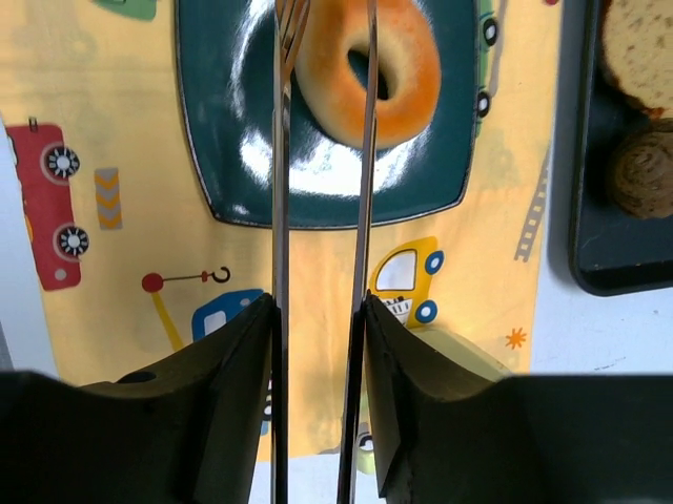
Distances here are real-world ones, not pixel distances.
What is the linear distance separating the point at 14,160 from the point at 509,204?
33.2cm

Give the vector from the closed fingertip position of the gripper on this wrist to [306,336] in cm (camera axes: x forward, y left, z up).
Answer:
(15.5, 1.6, -4.1)

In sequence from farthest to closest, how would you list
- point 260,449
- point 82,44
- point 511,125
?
point 260,449 → point 511,125 → point 82,44

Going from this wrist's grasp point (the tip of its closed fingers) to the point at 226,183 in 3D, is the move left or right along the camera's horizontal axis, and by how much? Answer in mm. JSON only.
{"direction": "left", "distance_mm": 61}

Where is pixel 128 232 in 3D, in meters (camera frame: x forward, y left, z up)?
(0.264, 0.134, 0.017)

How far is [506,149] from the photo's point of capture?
0.301 m

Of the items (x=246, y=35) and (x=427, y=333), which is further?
(x=427, y=333)

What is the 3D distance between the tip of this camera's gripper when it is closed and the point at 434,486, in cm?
9.5

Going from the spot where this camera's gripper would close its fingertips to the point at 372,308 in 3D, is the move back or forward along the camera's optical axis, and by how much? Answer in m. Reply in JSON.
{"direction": "back", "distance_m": 0.020}

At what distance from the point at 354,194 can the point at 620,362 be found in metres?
0.305

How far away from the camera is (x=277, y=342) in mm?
139

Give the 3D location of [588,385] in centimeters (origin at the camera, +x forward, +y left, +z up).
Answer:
(3.4, -2.1, -1.1)

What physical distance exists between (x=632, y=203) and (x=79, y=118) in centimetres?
36.6

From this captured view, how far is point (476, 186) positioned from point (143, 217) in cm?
23.3

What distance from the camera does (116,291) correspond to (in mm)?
272

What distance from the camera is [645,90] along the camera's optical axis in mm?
287

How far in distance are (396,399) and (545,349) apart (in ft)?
1.098

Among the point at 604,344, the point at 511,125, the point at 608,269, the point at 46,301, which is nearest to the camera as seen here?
the point at 46,301

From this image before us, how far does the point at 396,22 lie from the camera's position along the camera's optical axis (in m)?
0.222

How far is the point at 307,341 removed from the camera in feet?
1.003

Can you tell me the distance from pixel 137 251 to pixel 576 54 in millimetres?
337

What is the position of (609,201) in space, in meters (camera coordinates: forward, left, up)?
(0.330, -0.221, 0.046)

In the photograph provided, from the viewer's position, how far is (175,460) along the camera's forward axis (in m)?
0.061

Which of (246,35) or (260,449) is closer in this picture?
(246,35)

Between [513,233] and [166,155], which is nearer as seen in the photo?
[166,155]

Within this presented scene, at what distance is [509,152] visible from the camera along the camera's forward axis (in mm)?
302

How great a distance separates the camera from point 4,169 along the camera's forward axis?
0.243 metres
